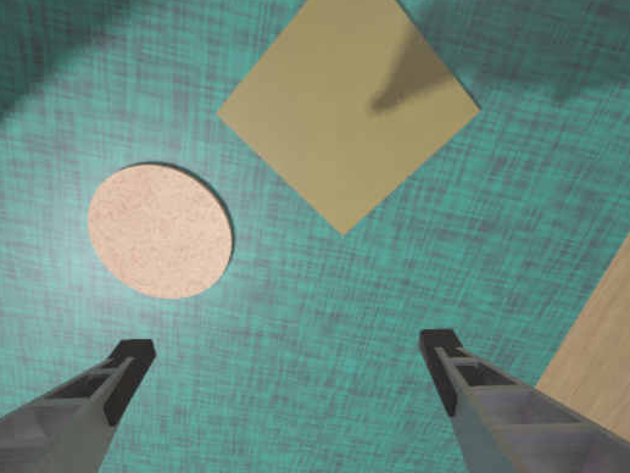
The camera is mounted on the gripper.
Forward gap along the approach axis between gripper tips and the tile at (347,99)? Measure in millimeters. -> approximately 135 millimeters
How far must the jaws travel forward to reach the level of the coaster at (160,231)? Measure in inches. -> approximately 5.4 inches
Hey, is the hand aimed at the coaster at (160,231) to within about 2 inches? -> no
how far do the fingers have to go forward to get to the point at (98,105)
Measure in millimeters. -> approximately 140 millimeters
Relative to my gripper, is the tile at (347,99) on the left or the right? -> right
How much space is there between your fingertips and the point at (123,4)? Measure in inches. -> approximately 7.8 inches
